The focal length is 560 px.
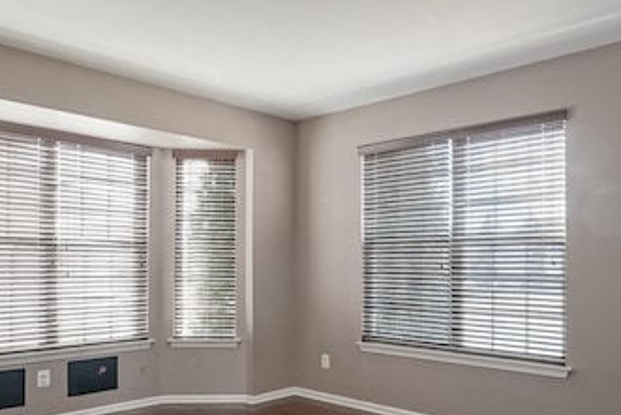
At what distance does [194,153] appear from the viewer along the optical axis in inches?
202

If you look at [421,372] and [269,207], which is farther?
[269,207]

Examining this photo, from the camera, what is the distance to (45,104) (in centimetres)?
392

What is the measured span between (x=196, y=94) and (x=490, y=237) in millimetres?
2588

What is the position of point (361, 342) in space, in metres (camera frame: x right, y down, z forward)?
(0.44, 1.17, 4.75)

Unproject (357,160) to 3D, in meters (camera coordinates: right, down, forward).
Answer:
(0.41, -0.39, 4.94)

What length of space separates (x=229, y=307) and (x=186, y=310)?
38cm

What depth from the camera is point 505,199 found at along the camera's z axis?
3951mm

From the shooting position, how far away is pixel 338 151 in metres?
5.11

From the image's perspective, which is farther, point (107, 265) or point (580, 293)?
point (107, 265)

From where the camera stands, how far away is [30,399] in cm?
419

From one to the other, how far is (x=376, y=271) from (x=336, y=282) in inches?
17.3

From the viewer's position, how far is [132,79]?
4360 mm

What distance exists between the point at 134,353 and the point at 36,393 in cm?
80

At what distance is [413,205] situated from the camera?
450 centimetres

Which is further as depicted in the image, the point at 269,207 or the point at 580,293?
the point at 269,207

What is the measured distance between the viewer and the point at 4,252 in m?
4.21

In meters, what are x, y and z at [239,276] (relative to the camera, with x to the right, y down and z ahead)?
(-0.63, 0.63, 5.04)

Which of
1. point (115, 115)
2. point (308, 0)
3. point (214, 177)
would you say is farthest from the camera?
point (214, 177)

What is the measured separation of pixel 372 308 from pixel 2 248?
287 cm

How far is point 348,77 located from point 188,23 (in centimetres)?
132

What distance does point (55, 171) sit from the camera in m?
4.52

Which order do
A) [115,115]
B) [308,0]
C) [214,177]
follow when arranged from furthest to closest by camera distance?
[214,177] → [115,115] → [308,0]
